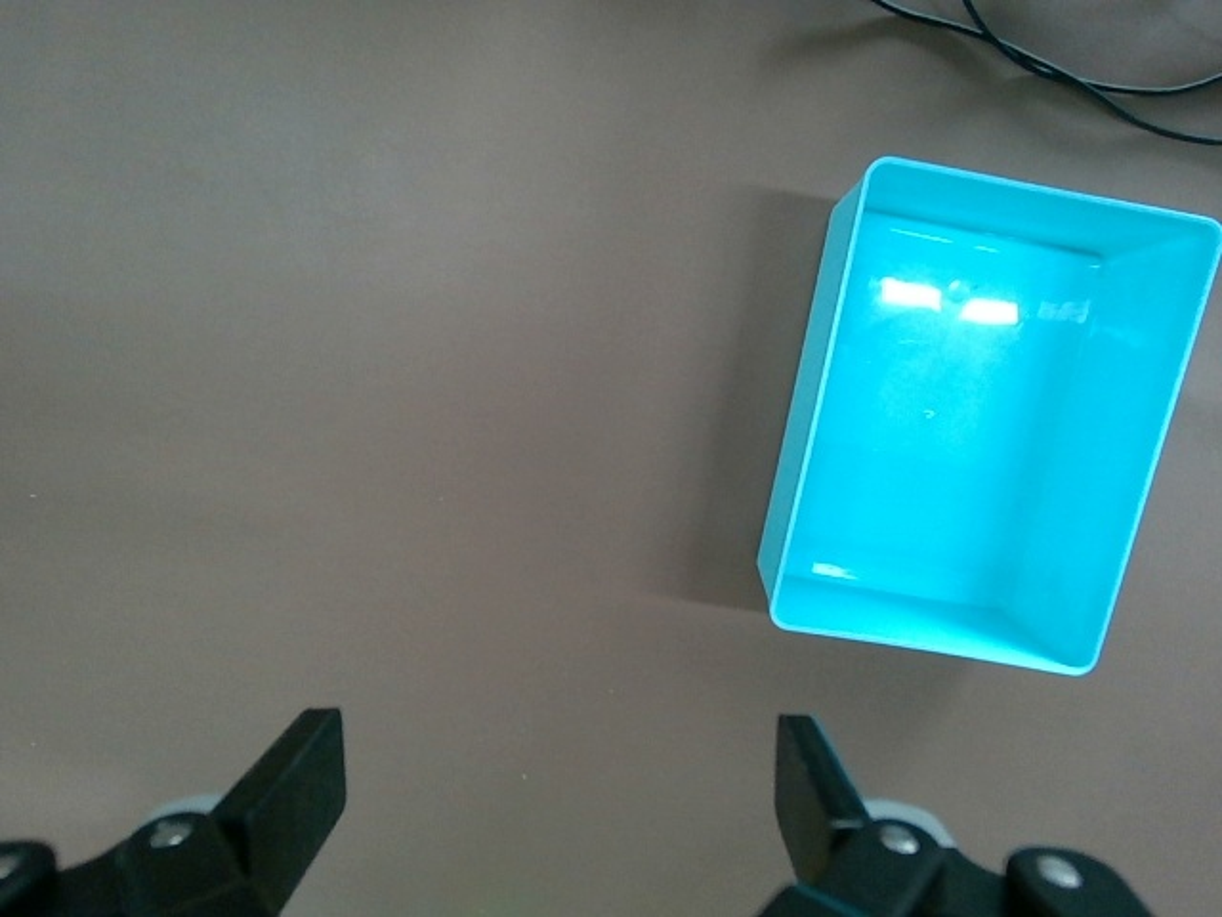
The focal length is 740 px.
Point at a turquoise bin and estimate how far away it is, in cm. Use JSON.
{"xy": [1003, 325], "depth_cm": 58.3}
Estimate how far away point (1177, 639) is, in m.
0.628
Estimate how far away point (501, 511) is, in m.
0.605
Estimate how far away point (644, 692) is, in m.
0.632
